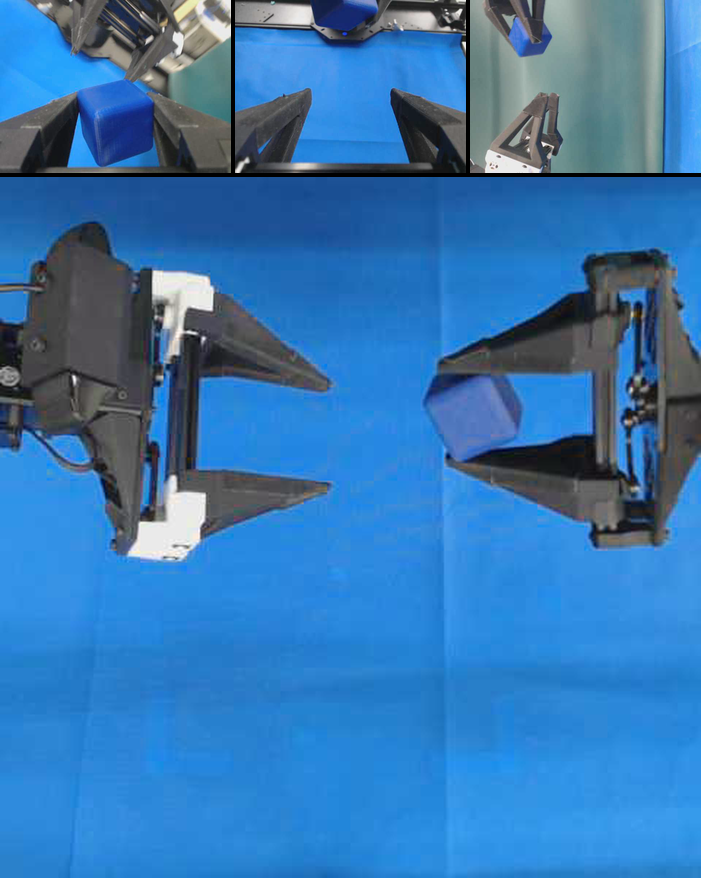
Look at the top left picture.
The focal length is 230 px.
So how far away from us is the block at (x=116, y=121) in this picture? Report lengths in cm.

Approximately 12.5 cm.

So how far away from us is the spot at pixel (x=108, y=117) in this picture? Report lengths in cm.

Approximately 12.2 cm.

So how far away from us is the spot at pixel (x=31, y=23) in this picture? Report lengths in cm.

Approximately 61.2 cm.

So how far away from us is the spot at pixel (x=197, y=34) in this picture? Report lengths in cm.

Approximately 267.6 cm.

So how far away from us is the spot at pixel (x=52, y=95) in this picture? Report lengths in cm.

Approximately 53.0 cm.

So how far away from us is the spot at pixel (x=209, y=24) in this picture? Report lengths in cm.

Approximately 222.5 cm.

